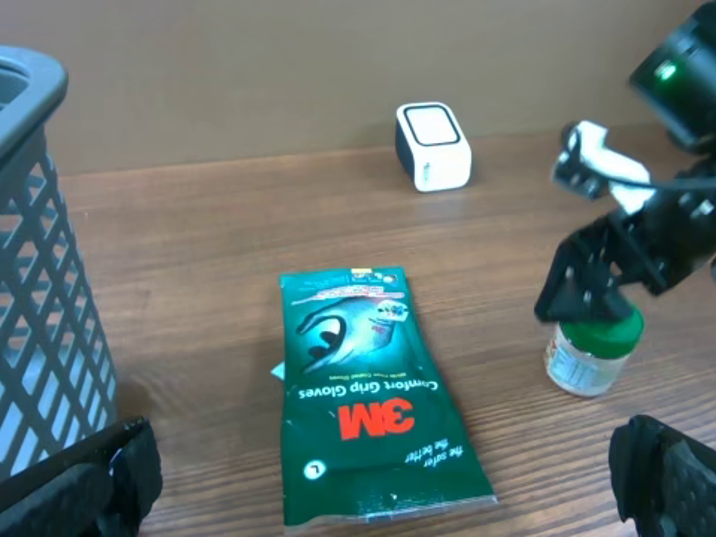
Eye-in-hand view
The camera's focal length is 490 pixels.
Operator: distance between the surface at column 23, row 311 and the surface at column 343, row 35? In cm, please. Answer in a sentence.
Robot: The estimated distance from the surface at column 343, row 35 to the surface at column 23, row 311 is 57.1 centimeters.
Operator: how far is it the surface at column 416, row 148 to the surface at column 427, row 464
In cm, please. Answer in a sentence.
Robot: distance from the surface at column 416, row 148 to the surface at column 427, row 464 is roughly 45.8 centimeters
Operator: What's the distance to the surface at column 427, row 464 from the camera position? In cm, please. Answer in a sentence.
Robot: Seen from the camera, the surface at column 427, row 464 lies at a depth of 33.4 centimeters.
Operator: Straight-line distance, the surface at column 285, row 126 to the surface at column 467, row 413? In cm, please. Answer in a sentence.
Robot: The actual distance between the surface at column 285, row 126 and the surface at column 467, row 413 is close to 51.9 centimeters.
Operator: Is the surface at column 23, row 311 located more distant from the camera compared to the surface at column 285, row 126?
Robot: No.
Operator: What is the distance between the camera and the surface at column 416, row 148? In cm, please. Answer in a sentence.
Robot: The distance between the lens and the surface at column 416, row 148 is 67.4 centimeters.
